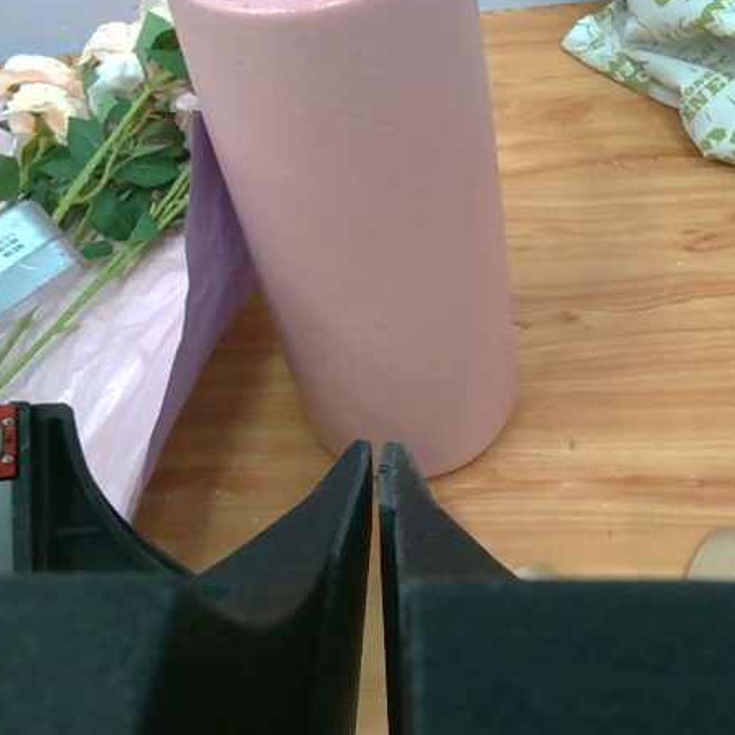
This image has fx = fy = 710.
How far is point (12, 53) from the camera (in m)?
0.673
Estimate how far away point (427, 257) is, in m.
0.270
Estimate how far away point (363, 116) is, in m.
0.216
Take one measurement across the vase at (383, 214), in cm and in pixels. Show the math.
True span ≈ 10.2 cm
Edges: (243, 235), (501, 198)
Span in pixels = √((501 - 243)² + (235 - 198)²) = 261 px
